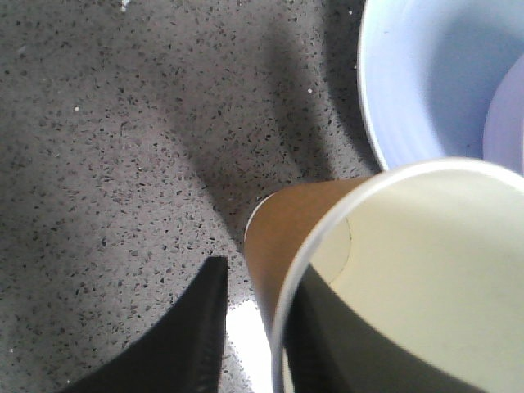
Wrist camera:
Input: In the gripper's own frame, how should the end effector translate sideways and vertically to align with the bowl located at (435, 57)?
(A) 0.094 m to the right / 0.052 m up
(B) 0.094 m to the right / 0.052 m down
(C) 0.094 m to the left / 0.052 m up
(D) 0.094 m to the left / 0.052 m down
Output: A
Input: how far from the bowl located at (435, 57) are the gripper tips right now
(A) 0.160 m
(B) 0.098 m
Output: A
